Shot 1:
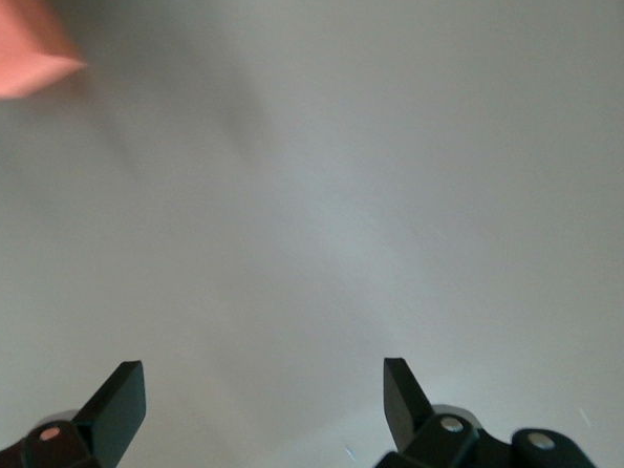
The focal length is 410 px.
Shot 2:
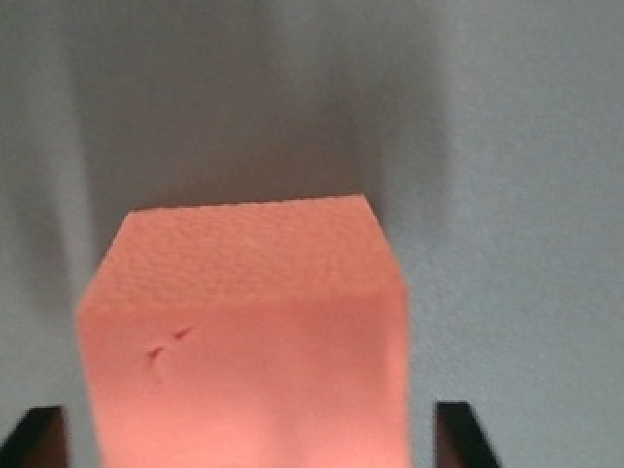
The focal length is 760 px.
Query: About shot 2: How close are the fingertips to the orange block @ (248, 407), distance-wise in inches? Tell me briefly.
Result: It measures 1.3 in.
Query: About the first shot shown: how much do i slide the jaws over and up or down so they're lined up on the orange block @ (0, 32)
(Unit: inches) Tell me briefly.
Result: Approximately 6.4 in to the left and 6.4 in up.
